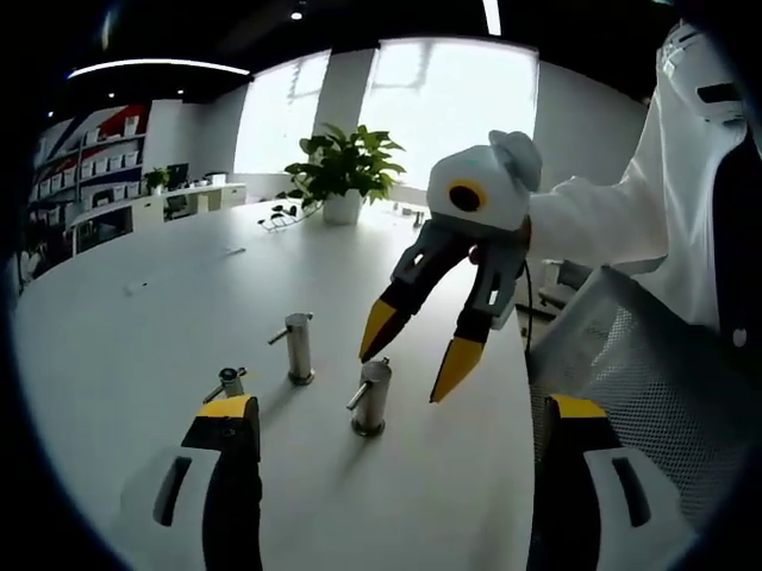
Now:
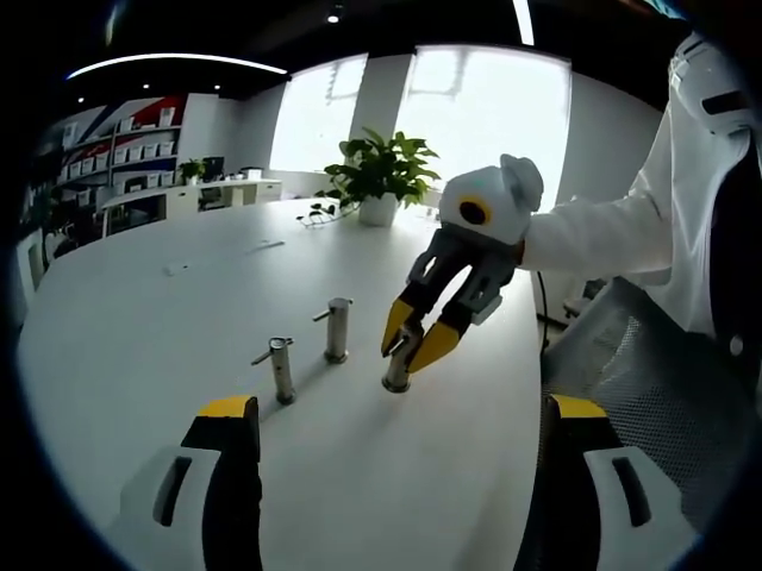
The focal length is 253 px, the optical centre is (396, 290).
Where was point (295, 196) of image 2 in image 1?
[260, 199]
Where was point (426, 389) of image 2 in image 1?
[406, 404]
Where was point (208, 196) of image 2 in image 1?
[174, 205]
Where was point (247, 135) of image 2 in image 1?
[210, 139]
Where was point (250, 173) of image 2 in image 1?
[214, 178]
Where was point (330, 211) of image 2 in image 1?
[292, 212]
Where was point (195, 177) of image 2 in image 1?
[160, 186]
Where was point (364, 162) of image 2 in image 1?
[326, 159]
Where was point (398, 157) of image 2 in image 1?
[361, 152]
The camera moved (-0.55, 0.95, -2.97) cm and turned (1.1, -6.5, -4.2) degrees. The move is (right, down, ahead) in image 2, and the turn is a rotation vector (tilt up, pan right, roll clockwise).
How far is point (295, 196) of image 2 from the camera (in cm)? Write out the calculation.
Match in image 1: (260, 199)
Lens distortion: too large to triangulate
Depth ≈ 334.0 cm
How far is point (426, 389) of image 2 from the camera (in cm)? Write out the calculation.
Match in image 1: (406, 404)
Lens distortion: too large to triangulate
Depth ≈ 23.8 cm
